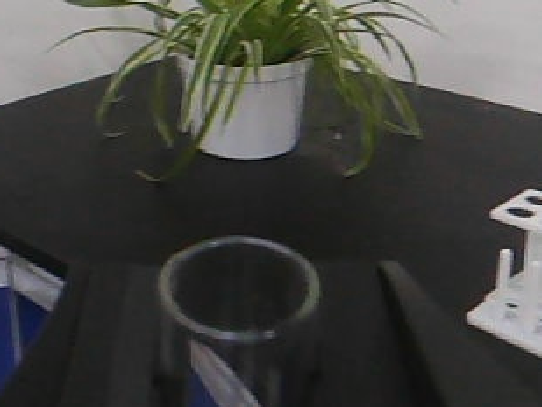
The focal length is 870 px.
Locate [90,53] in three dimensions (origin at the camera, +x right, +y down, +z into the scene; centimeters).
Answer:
(-28.8, -23.9, 135.3)

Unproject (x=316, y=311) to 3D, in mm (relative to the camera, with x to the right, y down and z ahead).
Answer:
(5, 12, 101)

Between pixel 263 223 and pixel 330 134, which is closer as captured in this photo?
pixel 263 223

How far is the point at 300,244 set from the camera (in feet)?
2.94

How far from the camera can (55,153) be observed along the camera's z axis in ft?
3.60

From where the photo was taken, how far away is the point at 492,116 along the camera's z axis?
1250 millimetres

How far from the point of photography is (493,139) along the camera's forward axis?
46.22 inches

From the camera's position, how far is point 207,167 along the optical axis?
3.509 feet

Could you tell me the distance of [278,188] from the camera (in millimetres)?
1018

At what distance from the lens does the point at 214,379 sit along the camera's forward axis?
0.10 m

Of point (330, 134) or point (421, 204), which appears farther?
point (330, 134)

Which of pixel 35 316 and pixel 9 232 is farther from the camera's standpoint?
pixel 35 316

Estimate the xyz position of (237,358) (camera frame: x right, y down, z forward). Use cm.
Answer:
(-0.4, 1.6, 9.3)

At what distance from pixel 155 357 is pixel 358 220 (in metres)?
0.86

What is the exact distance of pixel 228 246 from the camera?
10.9 cm

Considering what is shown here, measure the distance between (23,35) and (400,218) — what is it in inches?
25.07

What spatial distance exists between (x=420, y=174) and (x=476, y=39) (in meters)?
0.34

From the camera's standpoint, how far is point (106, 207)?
3.150ft

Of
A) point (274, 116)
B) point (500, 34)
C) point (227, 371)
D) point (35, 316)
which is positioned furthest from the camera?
point (500, 34)

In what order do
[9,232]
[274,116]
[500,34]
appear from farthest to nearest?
[500,34]
[274,116]
[9,232]

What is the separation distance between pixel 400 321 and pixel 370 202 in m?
0.90

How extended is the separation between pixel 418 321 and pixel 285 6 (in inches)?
37.24

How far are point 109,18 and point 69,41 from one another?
85 millimetres
